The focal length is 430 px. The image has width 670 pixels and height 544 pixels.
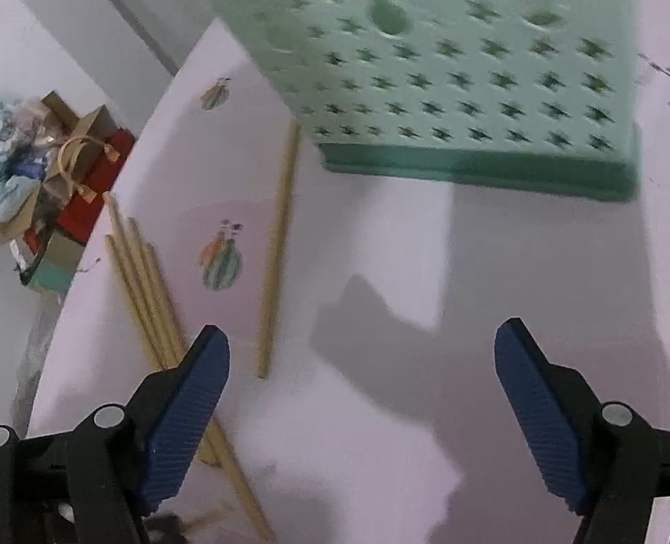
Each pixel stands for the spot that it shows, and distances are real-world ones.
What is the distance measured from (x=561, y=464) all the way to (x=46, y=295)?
1.691 meters

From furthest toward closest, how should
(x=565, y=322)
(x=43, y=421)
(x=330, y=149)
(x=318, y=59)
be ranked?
(x=43, y=421) > (x=330, y=149) > (x=318, y=59) > (x=565, y=322)

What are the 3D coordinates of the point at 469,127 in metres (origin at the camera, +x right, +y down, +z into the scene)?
(0.058, -0.062, 0.173)

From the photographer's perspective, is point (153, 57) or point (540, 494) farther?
point (153, 57)

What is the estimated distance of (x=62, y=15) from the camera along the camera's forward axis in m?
0.909

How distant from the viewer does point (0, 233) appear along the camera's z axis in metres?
1.057

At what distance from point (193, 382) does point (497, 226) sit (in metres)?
0.148

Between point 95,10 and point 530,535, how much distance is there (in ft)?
4.972

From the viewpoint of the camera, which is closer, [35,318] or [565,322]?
[565,322]

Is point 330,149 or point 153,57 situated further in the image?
point 153,57

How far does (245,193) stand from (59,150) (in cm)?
114.7

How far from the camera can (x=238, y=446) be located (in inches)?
7.65

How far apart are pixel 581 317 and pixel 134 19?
1.553 m

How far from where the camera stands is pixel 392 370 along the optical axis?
7.03 inches

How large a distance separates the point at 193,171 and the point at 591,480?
0.341m

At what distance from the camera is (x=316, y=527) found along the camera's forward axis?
158 mm

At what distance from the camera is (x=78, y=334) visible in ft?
1.004

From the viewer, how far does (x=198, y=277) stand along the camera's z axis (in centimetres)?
26.7

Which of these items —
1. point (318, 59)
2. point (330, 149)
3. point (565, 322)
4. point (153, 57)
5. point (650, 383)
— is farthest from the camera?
point (153, 57)

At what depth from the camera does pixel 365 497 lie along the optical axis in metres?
0.156

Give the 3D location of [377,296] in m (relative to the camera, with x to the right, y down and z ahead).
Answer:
(0.019, 0.011, 0.200)

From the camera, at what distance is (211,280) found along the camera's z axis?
0.854 ft

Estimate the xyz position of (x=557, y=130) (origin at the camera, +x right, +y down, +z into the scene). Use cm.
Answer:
(8.9, -5.5, 14.9)
